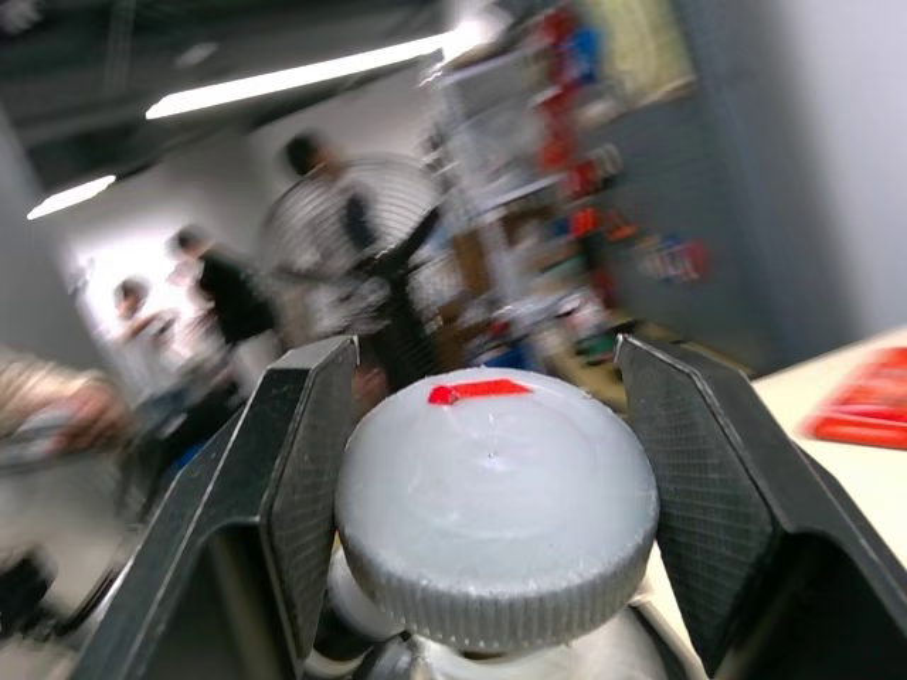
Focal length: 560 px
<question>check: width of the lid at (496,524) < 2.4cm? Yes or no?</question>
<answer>No.</answer>
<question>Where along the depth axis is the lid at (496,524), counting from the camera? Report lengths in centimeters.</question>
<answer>Approximately 7.3cm.</answer>
